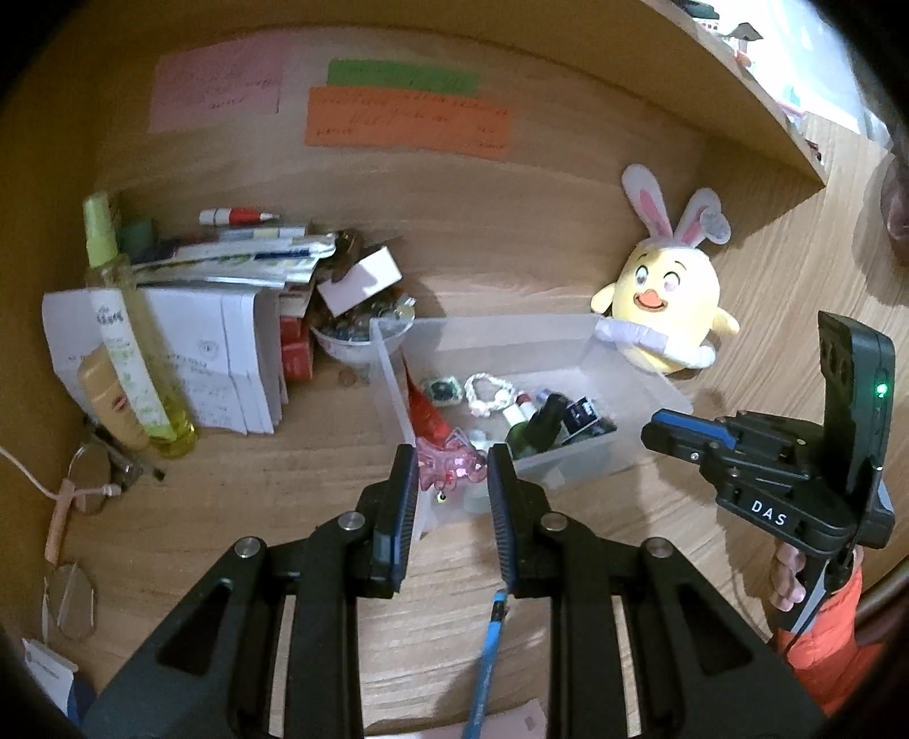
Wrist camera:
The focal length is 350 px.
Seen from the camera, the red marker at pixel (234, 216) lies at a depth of 0.270 m.
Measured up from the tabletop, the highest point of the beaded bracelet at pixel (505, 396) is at 0.024 m.
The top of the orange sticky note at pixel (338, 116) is 0.268 m above the tabletop.
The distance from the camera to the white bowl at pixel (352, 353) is 0.313 m.
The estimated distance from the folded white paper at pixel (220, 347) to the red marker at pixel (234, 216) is 0.157 m.
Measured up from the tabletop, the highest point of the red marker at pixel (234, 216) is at 0.154 m.
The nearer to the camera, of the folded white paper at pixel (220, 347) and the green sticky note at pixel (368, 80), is the folded white paper.
